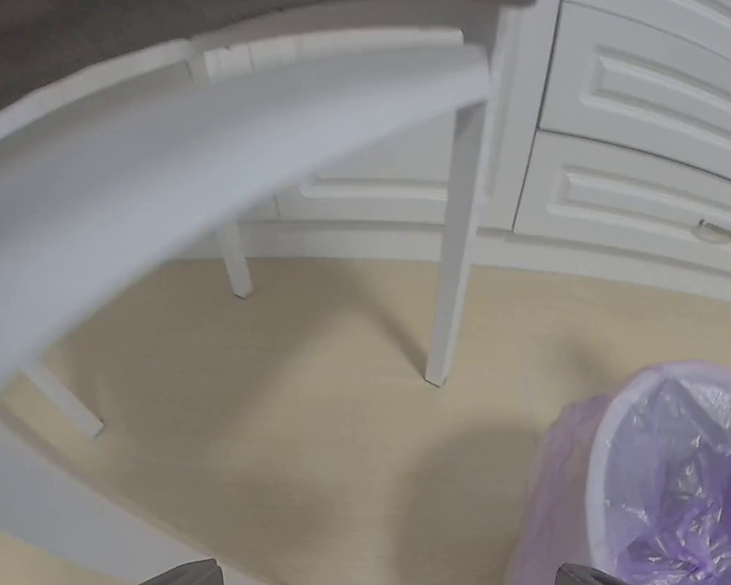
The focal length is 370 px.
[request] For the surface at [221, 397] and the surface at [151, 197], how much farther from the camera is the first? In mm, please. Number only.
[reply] 391
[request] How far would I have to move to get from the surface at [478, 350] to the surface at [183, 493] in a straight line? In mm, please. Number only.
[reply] 442
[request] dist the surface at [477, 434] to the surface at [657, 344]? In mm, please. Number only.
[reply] 391
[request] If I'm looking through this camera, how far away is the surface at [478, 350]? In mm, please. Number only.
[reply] 524
